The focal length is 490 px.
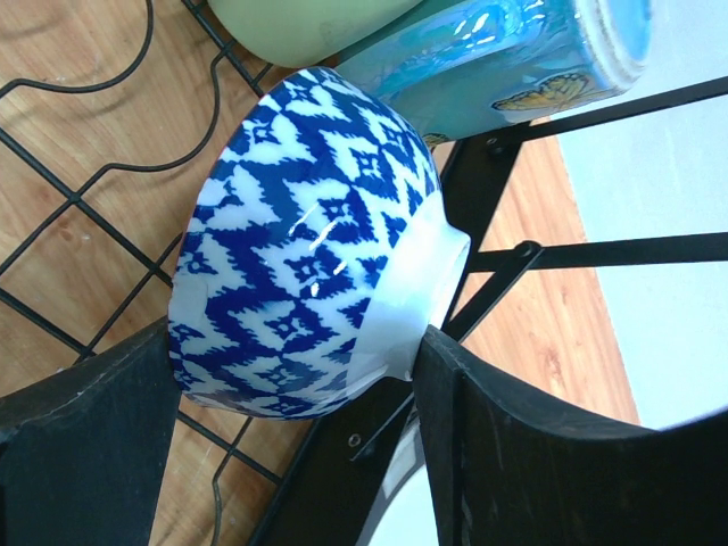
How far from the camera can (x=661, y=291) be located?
0.55 metres

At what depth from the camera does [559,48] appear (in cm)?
17.9

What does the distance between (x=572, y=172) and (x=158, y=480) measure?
19.86 inches

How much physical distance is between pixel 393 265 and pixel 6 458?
84 millimetres

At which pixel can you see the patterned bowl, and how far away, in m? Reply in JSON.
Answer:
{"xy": [306, 273], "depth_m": 0.109}

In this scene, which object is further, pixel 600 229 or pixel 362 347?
pixel 600 229

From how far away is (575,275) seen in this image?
20.52 inches

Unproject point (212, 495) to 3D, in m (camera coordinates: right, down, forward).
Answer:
(-0.067, 0.098, 0.209)

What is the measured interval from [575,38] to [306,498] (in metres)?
0.20

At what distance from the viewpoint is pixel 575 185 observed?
20.78 inches

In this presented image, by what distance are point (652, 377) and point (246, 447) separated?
22.42 inches

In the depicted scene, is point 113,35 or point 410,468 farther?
point 410,468

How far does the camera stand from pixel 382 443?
0.651 ft

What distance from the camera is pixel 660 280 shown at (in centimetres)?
54.3

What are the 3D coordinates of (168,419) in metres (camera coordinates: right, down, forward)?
(-0.052, 0.039, 0.127)

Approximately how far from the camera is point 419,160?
13.4cm

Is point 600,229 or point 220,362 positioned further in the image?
point 600,229

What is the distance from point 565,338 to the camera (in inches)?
19.63
